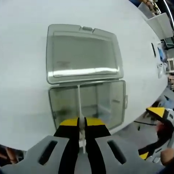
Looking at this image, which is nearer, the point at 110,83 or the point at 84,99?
the point at 84,99

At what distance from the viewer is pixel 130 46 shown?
243 millimetres

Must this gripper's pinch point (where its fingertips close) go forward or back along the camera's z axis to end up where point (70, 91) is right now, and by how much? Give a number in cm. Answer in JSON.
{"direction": "forward", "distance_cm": 4.0}

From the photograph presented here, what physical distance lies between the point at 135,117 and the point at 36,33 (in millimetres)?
467

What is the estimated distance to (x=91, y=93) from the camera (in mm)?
186

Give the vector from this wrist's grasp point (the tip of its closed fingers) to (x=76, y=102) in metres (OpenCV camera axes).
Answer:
(-0.011, -0.012, 0.047)

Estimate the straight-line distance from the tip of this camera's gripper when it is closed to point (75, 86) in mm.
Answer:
66

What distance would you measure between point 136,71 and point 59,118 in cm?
30.7

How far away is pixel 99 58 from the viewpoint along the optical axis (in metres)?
0.162

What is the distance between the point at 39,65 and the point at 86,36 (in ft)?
0.396

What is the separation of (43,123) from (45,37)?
20.0cm

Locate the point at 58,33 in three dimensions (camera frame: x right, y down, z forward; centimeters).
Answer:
(-5.4, -10.5, 11.6)

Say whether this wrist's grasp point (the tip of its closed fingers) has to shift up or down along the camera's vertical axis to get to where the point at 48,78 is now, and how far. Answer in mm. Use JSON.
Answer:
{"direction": "up", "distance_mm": 59}

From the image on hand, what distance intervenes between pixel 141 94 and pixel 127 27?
318 millimetres

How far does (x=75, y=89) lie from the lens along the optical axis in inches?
6.68

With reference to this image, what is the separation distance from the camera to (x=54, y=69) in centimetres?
12.1

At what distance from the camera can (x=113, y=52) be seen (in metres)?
0.175

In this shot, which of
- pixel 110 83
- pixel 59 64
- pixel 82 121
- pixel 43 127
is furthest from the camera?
pixel 110 83

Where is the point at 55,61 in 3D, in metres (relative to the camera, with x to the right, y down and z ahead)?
(-0.054, -0.044, 0.121)

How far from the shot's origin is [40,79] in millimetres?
139

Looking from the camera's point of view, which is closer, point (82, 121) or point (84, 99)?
point (82, 121)

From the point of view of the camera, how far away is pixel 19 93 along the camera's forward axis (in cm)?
12.0

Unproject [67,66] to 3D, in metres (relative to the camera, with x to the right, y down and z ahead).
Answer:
(-0.035, -0.036, 0.132)

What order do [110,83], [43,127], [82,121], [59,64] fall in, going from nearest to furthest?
[82,121] → [59,64] → [43,127] → [110,83]

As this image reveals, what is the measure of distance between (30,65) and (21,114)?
0.117 meters

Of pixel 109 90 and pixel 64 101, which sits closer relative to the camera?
pixel 64 101

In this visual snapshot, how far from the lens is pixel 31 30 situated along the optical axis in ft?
0.372
